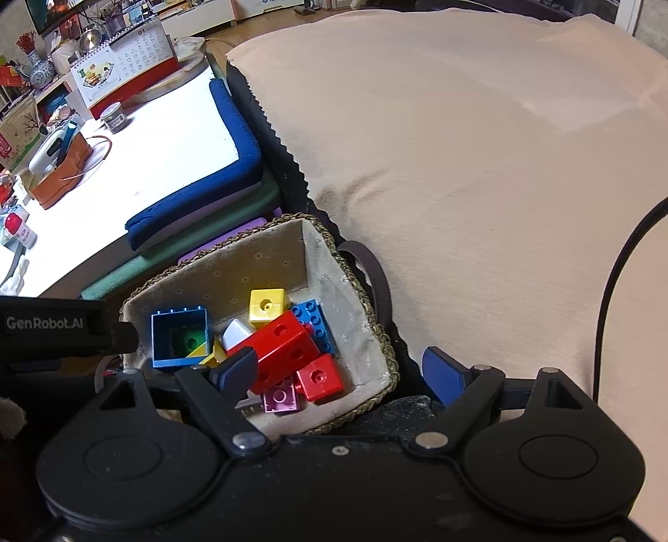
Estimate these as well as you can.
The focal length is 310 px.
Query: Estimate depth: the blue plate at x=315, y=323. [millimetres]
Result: 308mm
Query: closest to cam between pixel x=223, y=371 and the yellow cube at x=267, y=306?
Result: Pixel x=223, y=371
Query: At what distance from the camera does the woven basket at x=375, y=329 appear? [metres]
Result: 0.234m
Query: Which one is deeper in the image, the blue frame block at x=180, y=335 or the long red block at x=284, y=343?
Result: The blue frame block
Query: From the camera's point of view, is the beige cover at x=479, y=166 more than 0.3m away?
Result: Nope
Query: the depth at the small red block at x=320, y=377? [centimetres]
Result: 27.5cm
